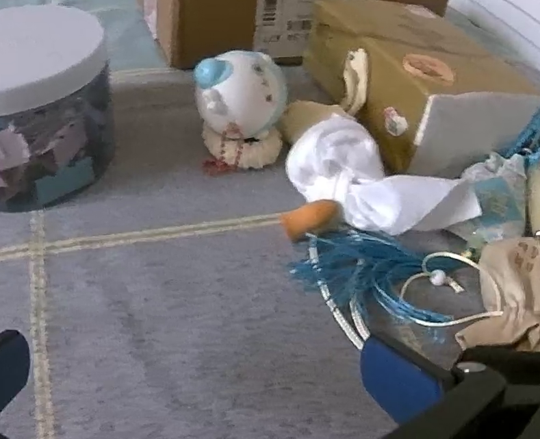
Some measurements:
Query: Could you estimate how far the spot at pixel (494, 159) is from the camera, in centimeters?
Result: 27.9 centimeters
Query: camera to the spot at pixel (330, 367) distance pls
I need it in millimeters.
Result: 193 millimeters
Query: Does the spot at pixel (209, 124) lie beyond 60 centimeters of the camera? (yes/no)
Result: No
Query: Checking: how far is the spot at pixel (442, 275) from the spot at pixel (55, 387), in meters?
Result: 0.172 meters
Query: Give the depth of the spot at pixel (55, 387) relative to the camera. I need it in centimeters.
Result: 16.7 centimeters
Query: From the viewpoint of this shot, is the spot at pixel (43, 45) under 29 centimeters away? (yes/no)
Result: Yes
